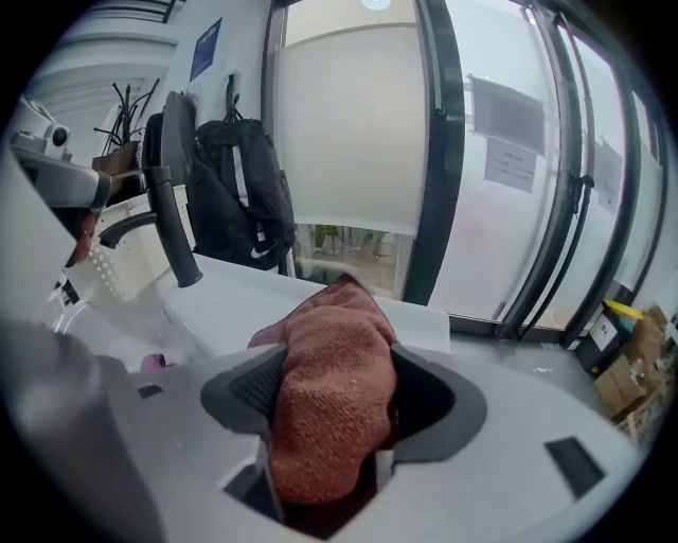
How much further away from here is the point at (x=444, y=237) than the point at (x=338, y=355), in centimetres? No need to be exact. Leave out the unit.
63
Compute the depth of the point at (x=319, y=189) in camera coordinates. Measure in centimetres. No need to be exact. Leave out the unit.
90
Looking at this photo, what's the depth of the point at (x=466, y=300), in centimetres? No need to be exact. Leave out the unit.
85
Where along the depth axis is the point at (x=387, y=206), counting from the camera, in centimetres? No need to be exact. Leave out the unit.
81
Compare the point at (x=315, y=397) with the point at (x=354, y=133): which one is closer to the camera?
point at (x=315, y=397)
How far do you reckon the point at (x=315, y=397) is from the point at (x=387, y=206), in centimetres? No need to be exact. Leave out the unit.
89
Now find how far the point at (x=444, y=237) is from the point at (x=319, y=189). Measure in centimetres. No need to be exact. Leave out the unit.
75
